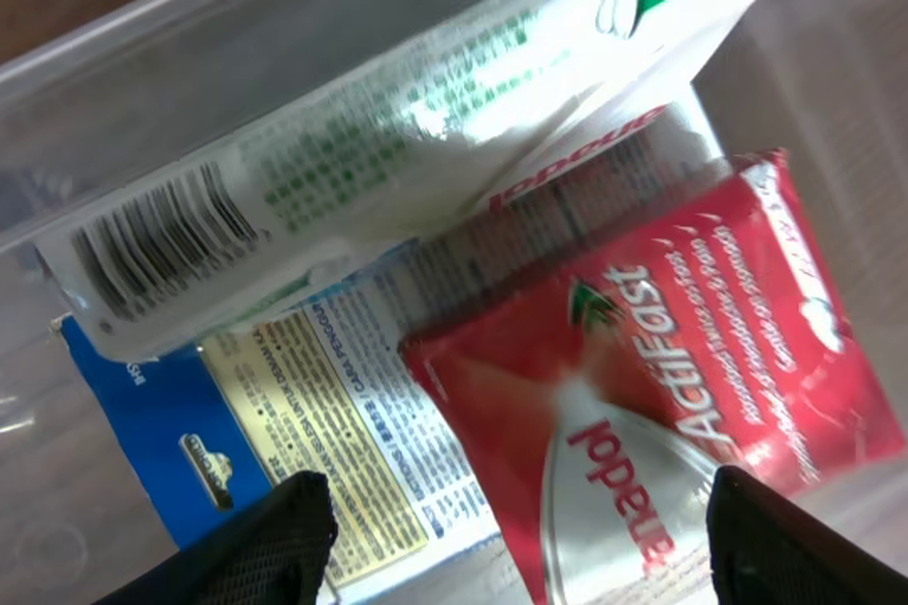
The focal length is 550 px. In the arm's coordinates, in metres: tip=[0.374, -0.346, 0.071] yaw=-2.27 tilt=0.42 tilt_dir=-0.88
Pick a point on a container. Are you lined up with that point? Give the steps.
Container: at (885, 84)
Spot straight below the gripper: (485, 400)
Gap right in the picture ≈ 0.129 m
Gap up in the picture ≈ 0.102 m
Picture right, in the arm's axes = (cos(yaw), sin(yaw)) = (cos(-2.27), sin(-2.27)) = (-0.644, -0.765)
Picture up, in the arm's axes = (-sin(yaw), cos(yaw)) = (0.765, -0.644)
Move = gap right × picture right + gap up × picture up = 0.129 × (-0.644, -0.765) + 0.102 × (0.765, -0.644) = (-0.005, -0.164) m
Target = tip + move = (0.374, -0.346) + (-0.005, -0.164) = (0.369, -0.510) m
Distance to move = √((-0.005)² + (-0.164)²) = 0.164 m
Lined up (within 0.02 m)? 0.164 ≥ 0.02, so no
